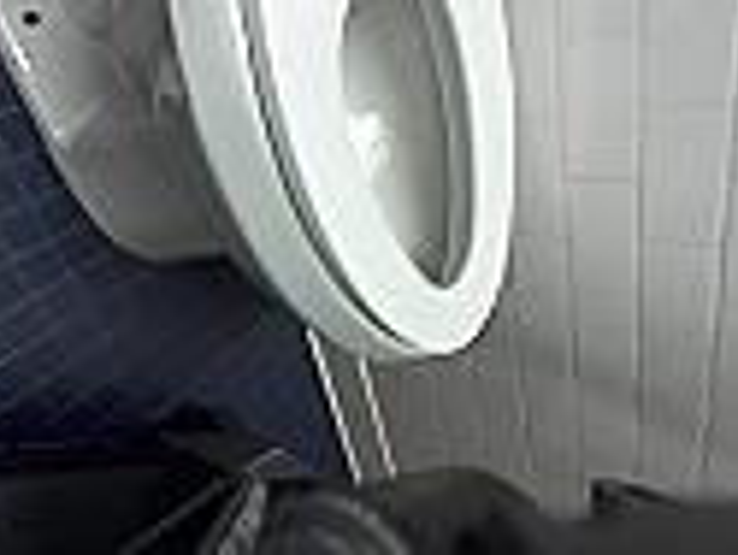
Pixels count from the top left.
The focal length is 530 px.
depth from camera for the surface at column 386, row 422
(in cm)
About 109.3 cm.
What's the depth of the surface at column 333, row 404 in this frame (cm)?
About 116.0 cm.
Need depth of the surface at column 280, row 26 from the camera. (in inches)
About 13.2 in.
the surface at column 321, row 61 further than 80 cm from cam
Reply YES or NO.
NO.
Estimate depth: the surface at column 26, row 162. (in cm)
About 60.6 cm.
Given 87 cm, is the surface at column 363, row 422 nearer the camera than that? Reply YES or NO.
NO.
